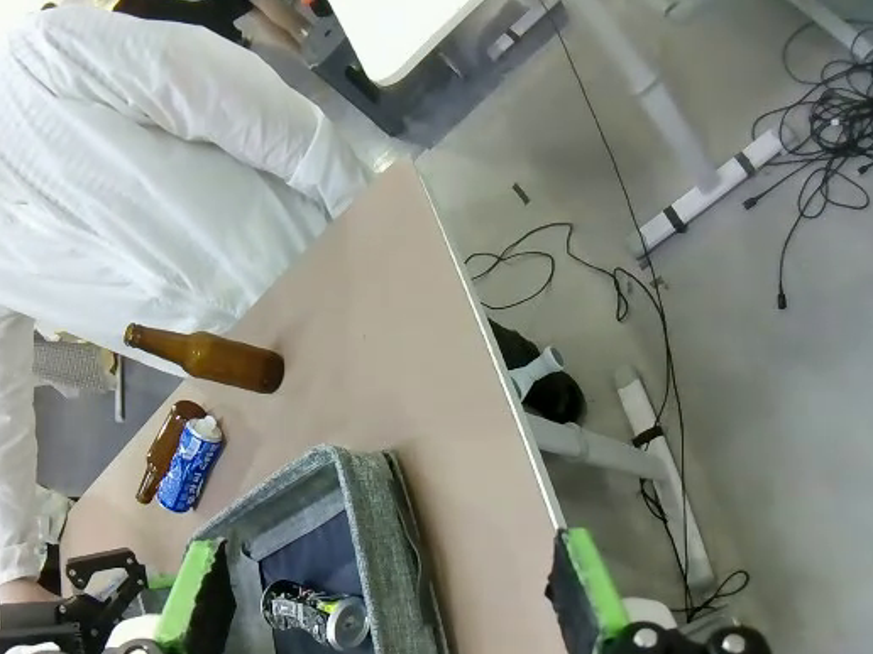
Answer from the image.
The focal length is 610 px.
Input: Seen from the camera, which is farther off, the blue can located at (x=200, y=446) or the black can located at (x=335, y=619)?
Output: the blue can
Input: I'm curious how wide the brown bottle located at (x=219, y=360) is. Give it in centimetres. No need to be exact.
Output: 5 centimetres
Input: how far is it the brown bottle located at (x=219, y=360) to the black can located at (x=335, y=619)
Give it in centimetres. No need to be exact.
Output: 32 centimetres
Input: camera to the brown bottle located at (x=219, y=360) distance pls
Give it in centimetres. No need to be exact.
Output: 67 centimetres
